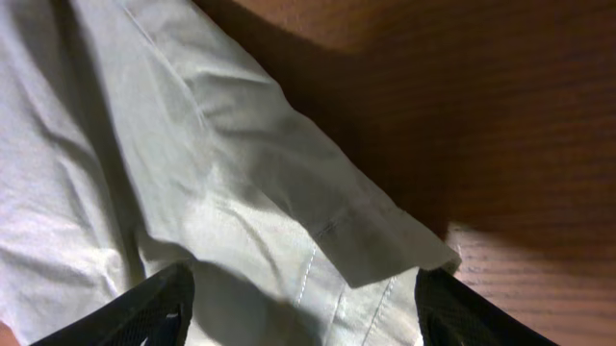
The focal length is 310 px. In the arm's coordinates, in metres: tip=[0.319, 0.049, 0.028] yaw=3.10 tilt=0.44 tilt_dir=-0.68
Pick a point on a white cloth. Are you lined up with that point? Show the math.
White cloth: at (167, 166)
Going straight down, the gripper lands at: (338, 240)
Offset right in the image: about -0.087 m
Offset up in the image: about 0.026 m
Image right, in the arm's axes = (cos(yaw), sin(yaw)) = (cos(3.10), sin(3.10)) = (-0.999, 0.042)
Image up, in the arm's axes = (-sin(yaw), cos(yaw)) = (-0.042, -0.999)
Move = offset right * image right + offset up * image up = -0.087 * (-0.999, 0.042) + 0.026 * (-0.042, -0.999) = (0.086, -0.030) m
Target = tip + move = (0.319, 0.049) + (0.086, -0.030) = (0.405, 0.019) m
Distance to move = sqrt(0.086^2 + (-0.030)^2) = 0.091 m
Lined up (within 0.02 m)? 0.091 >= 0.02, so no
